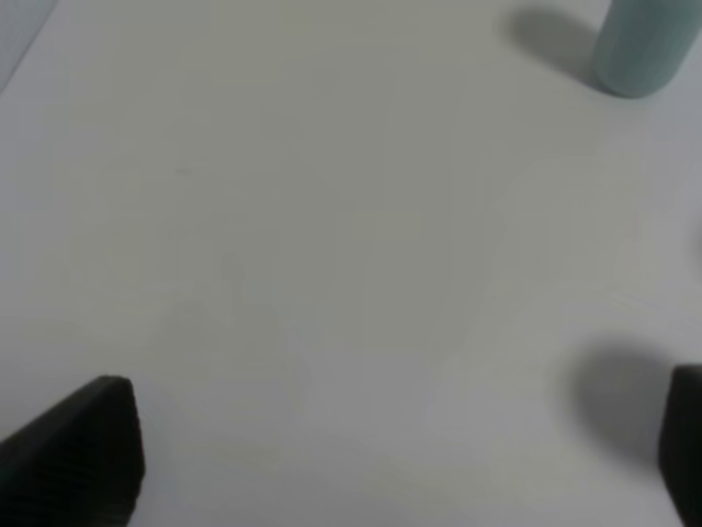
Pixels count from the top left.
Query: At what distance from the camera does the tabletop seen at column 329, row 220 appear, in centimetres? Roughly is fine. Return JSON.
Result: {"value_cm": 37}
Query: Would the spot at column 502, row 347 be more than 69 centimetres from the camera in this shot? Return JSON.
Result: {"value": false}
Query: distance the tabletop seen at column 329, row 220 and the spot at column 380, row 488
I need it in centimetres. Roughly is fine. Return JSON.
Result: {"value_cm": 14}
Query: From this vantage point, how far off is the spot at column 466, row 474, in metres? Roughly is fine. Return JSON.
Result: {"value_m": 0.30}
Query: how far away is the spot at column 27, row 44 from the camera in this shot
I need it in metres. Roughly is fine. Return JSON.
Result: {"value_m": 0.45}
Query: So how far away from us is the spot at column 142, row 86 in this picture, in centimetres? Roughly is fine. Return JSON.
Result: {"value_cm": 42}
